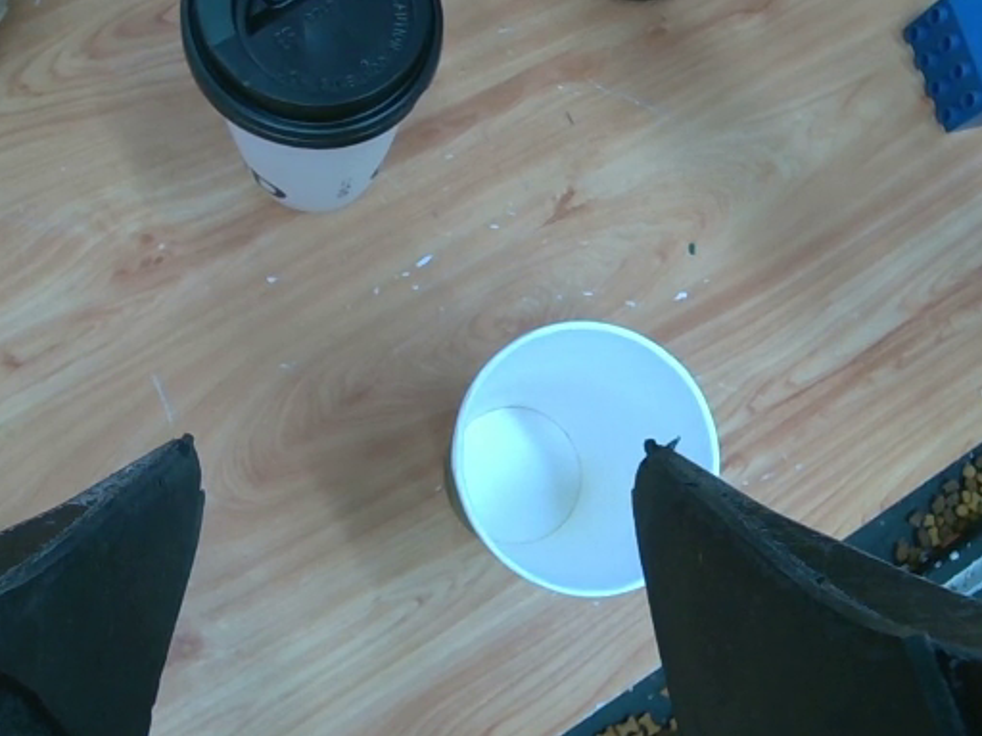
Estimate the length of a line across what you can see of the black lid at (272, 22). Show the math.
Actual size ≈ 8.7 cm
Edge pixels: (181, 22), (442, 22)
Apparent size = 442 − 181 = 261 px
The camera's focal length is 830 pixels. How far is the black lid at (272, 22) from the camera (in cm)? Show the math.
Depth = focal length × actual size / apparent size = 830 × 8.7 / 261 = 27.7 cm
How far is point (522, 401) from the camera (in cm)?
36.3
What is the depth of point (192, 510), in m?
0.14
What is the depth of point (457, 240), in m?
0.39
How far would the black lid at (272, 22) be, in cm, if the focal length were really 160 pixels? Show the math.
Depth = focal length × actual size / apparent size = 160 × 8.7 / 261 = 5.3 cm
